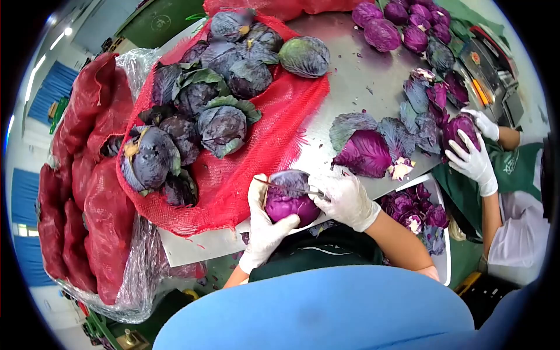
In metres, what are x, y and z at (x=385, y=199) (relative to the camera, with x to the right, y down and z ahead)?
(0.392, 0.083, 0.589)

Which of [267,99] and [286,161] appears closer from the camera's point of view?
[286,161]

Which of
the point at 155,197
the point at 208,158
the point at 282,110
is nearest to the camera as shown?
the point at 155,197

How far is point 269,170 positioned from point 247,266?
22.8 centimetres

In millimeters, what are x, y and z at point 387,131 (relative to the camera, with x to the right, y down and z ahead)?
(263, -113, 376)

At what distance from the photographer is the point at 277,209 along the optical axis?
325mm

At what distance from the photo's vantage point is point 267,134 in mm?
438

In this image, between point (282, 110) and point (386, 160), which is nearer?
point (386, 160)

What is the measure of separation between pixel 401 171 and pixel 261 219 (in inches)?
13.90

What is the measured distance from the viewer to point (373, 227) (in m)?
0.29

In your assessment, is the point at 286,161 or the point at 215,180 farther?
the point at 215,180

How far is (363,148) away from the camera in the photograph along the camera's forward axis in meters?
0.40

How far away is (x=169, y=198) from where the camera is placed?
39.6cm

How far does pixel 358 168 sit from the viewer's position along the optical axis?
416 mm

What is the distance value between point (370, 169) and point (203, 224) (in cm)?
43.6

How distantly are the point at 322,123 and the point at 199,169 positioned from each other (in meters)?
0.38

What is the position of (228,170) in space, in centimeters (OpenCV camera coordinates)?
(-15.0, -2.1, 49.6)

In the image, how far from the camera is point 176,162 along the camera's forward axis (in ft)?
1.27

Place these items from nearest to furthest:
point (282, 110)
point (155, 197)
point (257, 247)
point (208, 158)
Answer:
1. point (257, 247)
2. point (155, 197)
3. point (282, 110)
4. point (208, 158)

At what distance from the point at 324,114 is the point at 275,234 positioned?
33.8 cm

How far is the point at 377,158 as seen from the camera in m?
0.39

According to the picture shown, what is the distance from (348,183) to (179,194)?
1.345 feet

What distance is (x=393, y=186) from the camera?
1.306ft
